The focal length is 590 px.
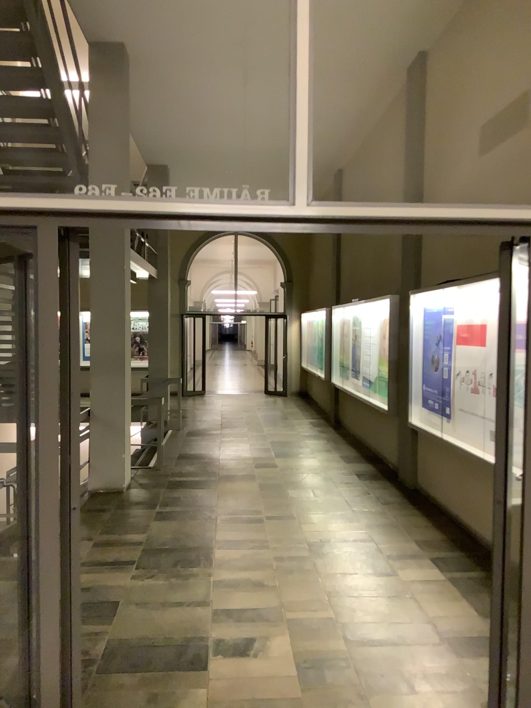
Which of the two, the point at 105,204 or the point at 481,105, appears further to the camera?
the point at 481,105

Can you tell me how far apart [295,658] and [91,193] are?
2.55m

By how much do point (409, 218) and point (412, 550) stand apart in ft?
11.1

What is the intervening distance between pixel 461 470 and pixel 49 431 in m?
3.82

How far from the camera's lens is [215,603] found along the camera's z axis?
12.2ft

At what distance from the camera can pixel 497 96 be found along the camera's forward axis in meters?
4.59

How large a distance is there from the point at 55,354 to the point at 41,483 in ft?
1.48

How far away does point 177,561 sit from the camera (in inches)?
172

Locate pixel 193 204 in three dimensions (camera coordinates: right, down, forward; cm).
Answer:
(-24, -47, 195)

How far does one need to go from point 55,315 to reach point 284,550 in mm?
3160

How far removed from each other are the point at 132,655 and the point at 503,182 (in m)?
4.14

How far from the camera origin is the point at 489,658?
2.41 m

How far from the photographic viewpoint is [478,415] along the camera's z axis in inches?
185

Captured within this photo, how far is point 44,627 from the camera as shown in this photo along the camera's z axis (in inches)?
77.8

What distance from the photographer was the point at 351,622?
11.5 feet

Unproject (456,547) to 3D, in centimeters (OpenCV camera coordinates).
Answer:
(155, 162, 472)

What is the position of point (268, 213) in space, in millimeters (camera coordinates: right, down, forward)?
(13, -456, 2004)

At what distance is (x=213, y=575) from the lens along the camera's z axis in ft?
13.5

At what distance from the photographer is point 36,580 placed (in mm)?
1971
